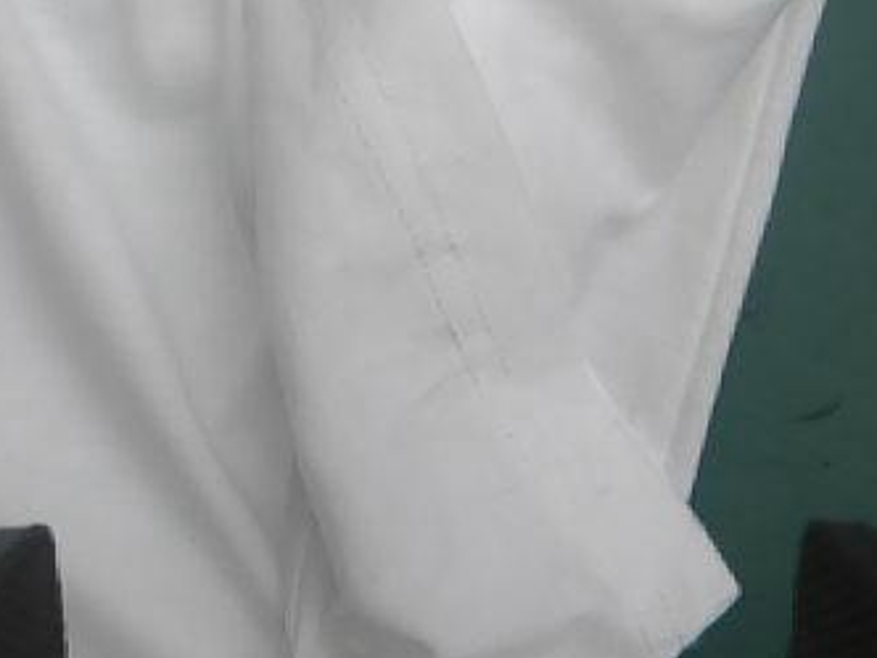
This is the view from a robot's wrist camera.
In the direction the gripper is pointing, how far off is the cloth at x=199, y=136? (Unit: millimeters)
Around 131 millimetres
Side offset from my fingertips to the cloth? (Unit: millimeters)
40 millimetres to the left
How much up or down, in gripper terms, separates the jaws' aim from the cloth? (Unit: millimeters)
12 millimetres up
